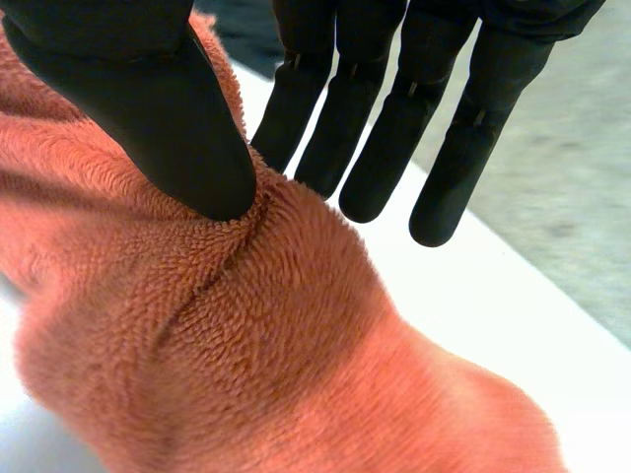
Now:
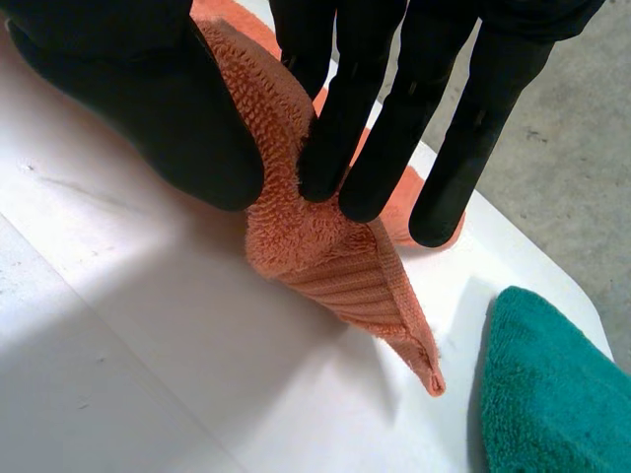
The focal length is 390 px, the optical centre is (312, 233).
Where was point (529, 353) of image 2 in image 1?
out of view
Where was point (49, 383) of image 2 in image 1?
out of view
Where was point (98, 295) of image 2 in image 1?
out of view
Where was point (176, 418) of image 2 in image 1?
out of view
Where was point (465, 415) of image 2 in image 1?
out of view
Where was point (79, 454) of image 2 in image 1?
out of view
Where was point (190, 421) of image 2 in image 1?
out of view
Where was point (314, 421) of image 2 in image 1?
out of view
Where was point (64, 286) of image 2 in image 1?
out of view
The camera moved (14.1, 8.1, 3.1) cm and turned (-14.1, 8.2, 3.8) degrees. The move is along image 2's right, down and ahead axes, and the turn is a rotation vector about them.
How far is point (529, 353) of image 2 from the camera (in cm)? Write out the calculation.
Same point in image 1: out of view, so can't triangulate
Depth ≈ 25.5 cm
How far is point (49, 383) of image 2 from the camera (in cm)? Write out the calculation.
Same point in image 1: out of view, so can't triangulate
Depth ≈ 12.4 cm
